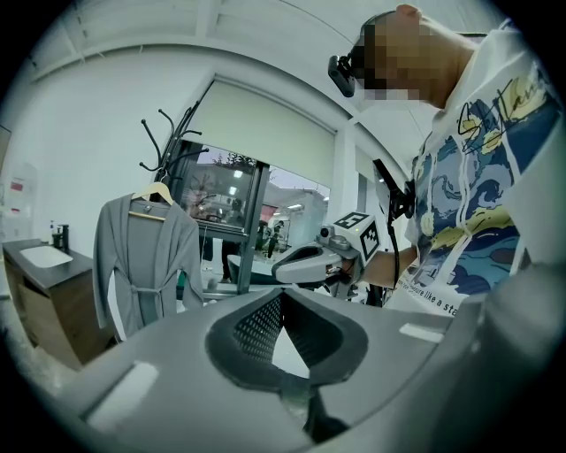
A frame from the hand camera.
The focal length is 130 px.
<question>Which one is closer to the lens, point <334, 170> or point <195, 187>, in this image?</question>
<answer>point <195, 187></answer>
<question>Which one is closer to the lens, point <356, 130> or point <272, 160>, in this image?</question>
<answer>point <272, 160></answer>
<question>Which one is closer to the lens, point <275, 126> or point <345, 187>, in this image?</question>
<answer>point <275, 126></answer>
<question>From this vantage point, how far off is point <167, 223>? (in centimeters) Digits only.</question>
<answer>46</answer>
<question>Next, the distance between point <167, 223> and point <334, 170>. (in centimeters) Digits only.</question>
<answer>157</answer>
